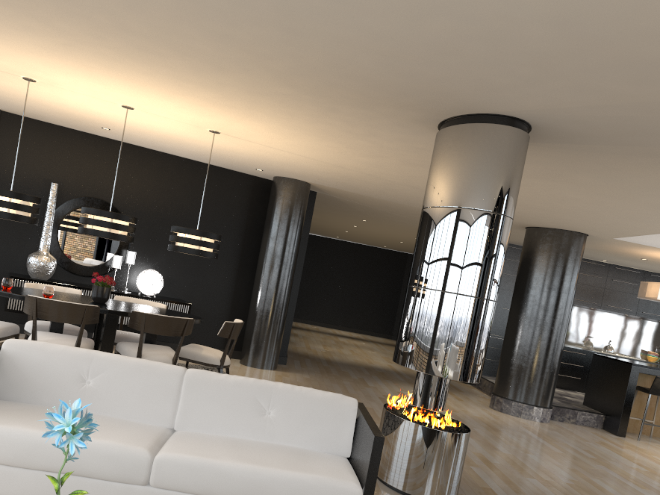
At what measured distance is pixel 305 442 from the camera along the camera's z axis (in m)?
3.48

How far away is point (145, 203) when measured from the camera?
9.19 metres

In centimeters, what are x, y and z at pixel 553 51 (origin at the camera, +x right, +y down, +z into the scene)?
(111, -97, 340)

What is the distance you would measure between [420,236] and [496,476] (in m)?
2.30

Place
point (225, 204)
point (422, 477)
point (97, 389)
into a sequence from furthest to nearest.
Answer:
point (225, 204)
point (422, 477)
point (97, 389)

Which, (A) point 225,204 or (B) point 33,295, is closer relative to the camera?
(B) point 33,295

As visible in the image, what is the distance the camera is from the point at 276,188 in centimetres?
947

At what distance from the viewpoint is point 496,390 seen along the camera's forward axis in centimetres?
959

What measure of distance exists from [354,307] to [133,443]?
17516 millimetres

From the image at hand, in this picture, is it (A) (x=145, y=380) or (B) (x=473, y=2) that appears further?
(A) (x=145, y=380)

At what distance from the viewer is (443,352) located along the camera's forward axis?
453cm

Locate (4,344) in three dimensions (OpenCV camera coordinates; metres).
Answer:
(-1.72, 0.51, 3.44)

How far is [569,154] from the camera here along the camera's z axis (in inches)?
208

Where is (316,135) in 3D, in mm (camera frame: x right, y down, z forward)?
(-130, -1048, 6366)

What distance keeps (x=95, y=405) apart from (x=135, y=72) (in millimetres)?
2955

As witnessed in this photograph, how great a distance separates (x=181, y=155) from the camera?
9.30m

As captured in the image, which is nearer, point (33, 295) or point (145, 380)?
point (145, 380)

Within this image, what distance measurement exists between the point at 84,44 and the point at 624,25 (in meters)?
3.59

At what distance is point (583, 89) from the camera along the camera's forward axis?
384 centimetres

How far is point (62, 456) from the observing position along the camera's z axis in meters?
2.81

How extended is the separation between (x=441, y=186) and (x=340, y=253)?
15.6 m

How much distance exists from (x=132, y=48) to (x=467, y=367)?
126 inches

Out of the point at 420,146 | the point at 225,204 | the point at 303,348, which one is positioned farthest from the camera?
the point at 303,348
